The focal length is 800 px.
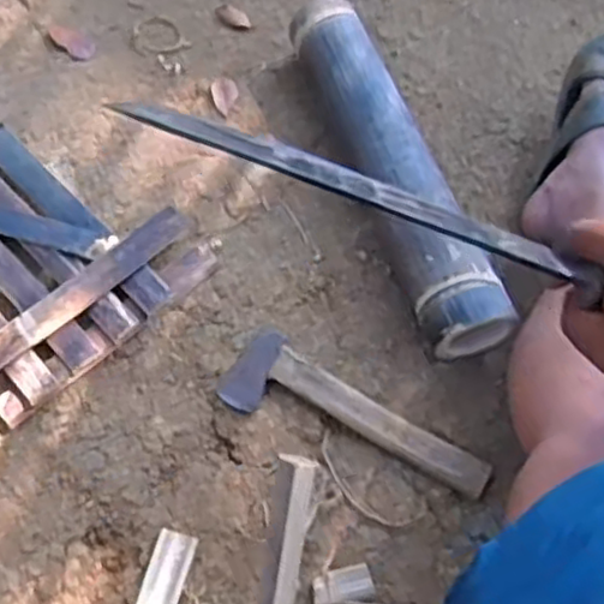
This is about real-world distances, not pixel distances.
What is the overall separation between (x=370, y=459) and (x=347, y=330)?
14.6 centimetres

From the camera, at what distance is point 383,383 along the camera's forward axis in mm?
886

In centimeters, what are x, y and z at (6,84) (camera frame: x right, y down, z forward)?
(-39.7, -29.2, 102.2)

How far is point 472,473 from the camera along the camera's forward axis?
2.714ft

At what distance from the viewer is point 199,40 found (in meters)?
1.085

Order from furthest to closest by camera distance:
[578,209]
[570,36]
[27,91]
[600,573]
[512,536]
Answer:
[570,36], [27,91], [578,209], [512,536], [600,573]

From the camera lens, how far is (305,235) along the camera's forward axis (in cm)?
95.3

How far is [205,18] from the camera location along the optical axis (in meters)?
1.103

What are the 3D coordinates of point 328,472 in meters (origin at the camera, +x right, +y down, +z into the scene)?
(0.024, 0.170, 0.829)

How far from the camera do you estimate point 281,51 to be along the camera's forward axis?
42.69 inches

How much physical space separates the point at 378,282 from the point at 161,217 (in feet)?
0.857

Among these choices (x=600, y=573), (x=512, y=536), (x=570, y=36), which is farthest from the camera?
(x=570, y=36)

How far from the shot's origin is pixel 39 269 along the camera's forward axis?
88.5 cm

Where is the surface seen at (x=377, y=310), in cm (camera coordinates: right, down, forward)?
(8.3, 0.8, 92.3)

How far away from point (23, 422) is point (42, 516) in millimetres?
98

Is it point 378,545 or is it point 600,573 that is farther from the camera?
point 378,545

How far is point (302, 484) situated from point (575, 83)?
2.784 ft

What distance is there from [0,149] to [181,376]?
0.362 m

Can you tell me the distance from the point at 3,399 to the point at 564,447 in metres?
0.538

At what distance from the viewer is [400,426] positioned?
2.758 ft

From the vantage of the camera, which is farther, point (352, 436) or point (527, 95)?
point (527, 95)

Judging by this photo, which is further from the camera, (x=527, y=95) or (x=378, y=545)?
(x=527, y=95)

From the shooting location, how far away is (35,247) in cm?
87.8
